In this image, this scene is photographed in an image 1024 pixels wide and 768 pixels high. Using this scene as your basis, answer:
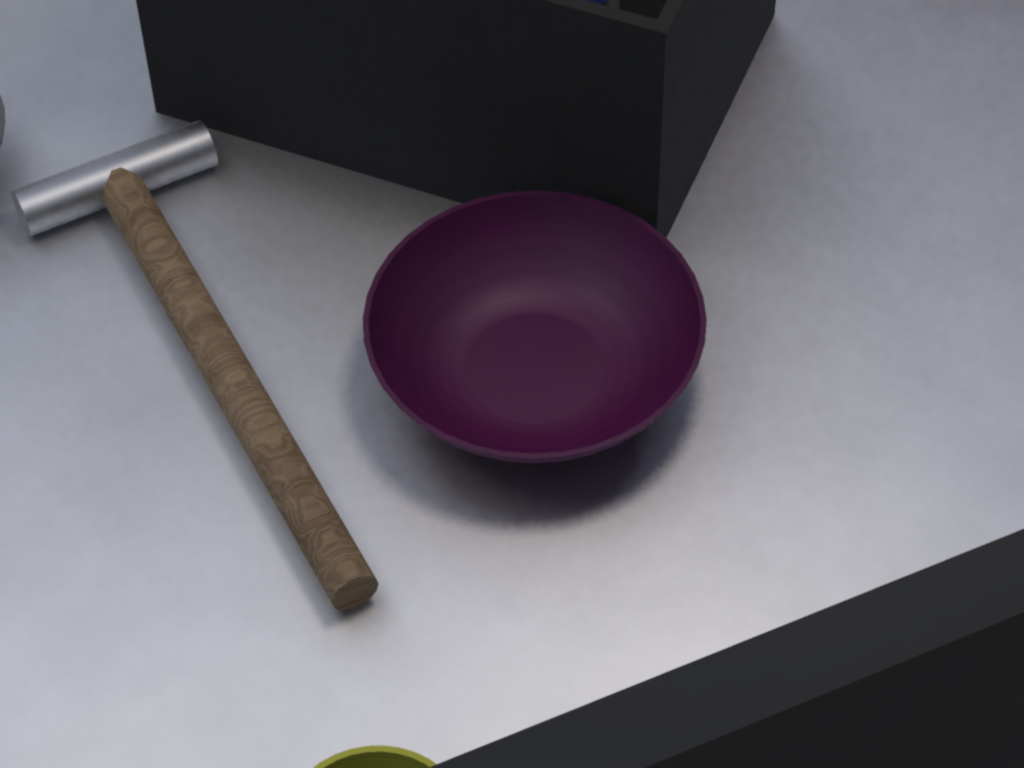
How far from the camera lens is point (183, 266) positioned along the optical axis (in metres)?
1.354

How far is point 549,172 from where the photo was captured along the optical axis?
4.467 feet

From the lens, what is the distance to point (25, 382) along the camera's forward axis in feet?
4.393

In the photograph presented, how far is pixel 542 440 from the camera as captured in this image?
1.305m

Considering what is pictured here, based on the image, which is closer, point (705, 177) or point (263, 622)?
point (263, 622)

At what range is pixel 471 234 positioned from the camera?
1357 mm

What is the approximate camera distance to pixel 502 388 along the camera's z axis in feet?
4.354

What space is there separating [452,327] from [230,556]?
175 millimetres

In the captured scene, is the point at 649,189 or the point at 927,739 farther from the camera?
the point at 649,189

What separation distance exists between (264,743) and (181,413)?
0.659ft

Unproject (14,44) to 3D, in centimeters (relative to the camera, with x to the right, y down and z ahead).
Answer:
(-28.7, -19.6, 149.0)

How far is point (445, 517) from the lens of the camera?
128.3cm

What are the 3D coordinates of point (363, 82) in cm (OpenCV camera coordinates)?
(-7.9, -16.0, 136.5)

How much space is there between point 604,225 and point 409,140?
0.119 metres

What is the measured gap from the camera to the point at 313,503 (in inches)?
49.56

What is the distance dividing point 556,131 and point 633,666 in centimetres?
28.7

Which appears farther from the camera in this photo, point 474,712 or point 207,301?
point 207,301
